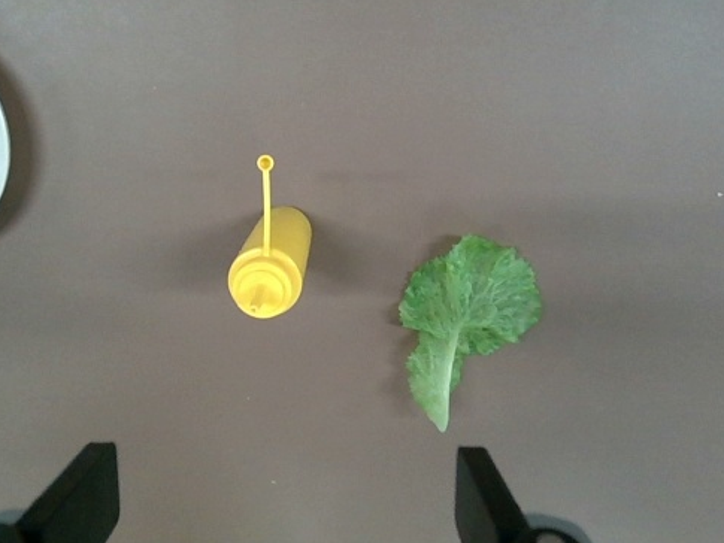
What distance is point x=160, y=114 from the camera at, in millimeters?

I'd estimate 465 millimeters.

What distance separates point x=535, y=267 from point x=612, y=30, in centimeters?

Estimated: 20.4 centimeters.

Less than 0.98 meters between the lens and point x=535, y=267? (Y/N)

Y

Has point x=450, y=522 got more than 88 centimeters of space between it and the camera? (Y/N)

N

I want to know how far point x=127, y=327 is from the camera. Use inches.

It's 20.6 inches away.

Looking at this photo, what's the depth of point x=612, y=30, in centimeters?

Roughly 46.2 centimeters from the viewpoint.

